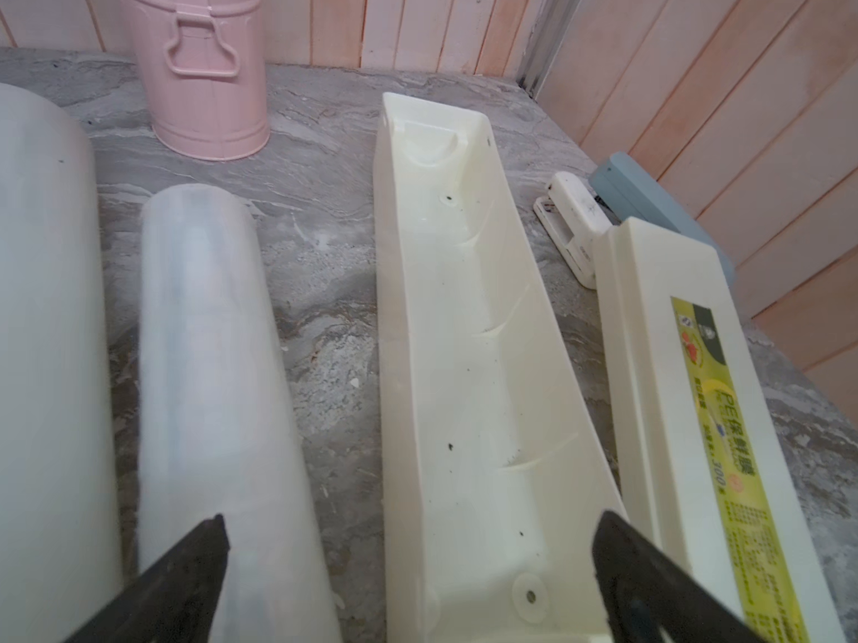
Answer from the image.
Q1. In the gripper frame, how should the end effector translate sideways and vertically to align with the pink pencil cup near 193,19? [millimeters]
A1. 130mm left; 137mm up

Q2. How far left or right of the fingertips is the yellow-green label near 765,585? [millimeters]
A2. 154mm right

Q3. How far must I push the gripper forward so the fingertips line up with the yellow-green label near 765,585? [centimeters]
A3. 3.3cm

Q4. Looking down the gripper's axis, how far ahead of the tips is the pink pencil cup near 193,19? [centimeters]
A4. 21.6cm

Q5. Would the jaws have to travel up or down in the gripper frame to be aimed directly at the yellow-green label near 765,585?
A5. down

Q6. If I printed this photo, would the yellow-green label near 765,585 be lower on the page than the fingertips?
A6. yes

